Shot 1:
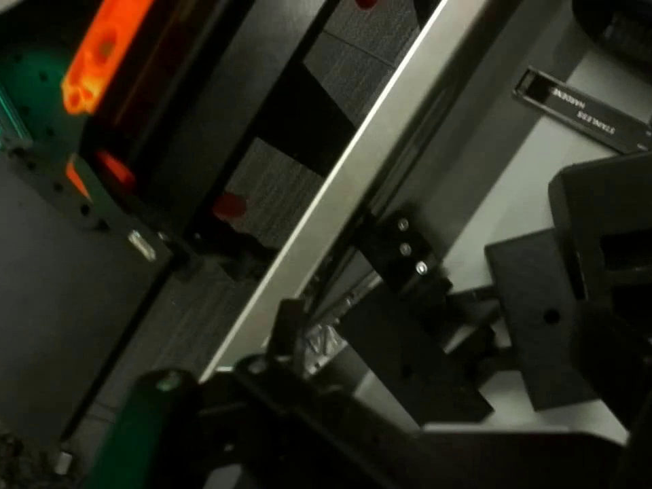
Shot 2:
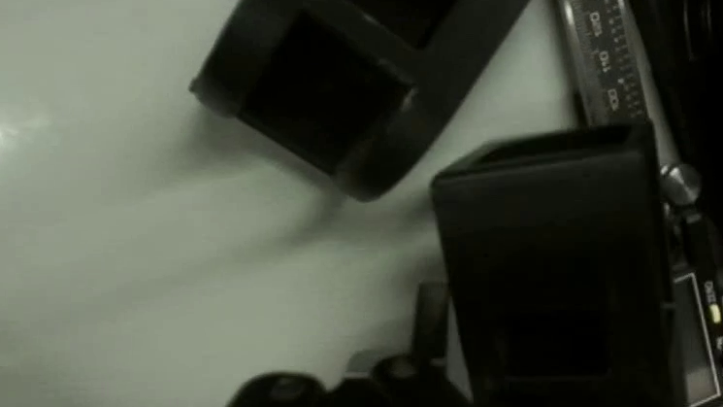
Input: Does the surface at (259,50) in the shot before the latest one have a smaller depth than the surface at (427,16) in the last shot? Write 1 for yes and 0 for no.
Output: 0
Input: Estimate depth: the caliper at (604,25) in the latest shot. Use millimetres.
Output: 176 millimetres.
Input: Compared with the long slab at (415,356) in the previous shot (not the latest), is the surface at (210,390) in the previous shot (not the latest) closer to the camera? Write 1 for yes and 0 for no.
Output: 1
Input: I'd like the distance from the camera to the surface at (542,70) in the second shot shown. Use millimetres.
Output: 182 millimetres.
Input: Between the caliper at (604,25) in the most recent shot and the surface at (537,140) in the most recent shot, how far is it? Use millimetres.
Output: 36 millimetres.
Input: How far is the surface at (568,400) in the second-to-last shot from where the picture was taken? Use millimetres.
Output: 210 millimetres.
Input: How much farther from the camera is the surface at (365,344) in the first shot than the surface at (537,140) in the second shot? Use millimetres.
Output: 58 millimetres.
